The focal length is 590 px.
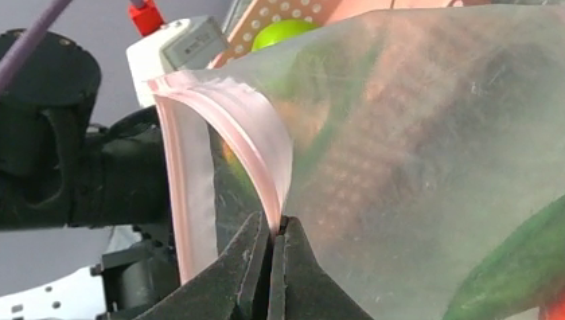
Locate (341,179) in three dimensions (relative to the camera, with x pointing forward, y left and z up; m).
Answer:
(0.159, -0.016, -0.005)

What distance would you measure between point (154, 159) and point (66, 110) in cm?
7.6

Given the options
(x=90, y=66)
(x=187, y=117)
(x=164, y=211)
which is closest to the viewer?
(x=187, y=117)

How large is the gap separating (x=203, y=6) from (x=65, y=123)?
0.51 metres

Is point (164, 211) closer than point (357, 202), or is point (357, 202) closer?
point (357, 202)

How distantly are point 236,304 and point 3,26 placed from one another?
657mm

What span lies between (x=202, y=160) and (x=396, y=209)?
5.9 centimetres

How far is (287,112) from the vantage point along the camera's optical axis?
152mm

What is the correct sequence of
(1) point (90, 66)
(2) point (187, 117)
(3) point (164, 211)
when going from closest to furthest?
(2) point (187, 117)
(1) point (90, 66)
(3) point (164, 211)

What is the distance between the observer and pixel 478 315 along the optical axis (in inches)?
7.49

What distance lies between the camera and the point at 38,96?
291 mm

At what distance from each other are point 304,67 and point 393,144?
0.04 m

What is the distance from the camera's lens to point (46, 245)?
75.8 centimetres

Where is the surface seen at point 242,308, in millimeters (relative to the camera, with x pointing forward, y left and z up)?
(85, 6, -22)

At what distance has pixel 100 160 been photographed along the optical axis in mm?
347

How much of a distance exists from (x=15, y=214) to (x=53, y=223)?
22 millimetres

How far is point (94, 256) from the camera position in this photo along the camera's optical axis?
80.4 centimetres

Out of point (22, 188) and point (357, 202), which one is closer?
point (357, 202)

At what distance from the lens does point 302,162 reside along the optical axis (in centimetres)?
15.1

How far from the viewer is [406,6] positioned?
52.3 centimetres

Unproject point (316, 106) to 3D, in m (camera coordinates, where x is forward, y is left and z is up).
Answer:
(0.160, -0.009, 0.015)

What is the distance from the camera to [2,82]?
279 millimetres

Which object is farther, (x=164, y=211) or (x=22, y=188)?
(x=164, y=211)
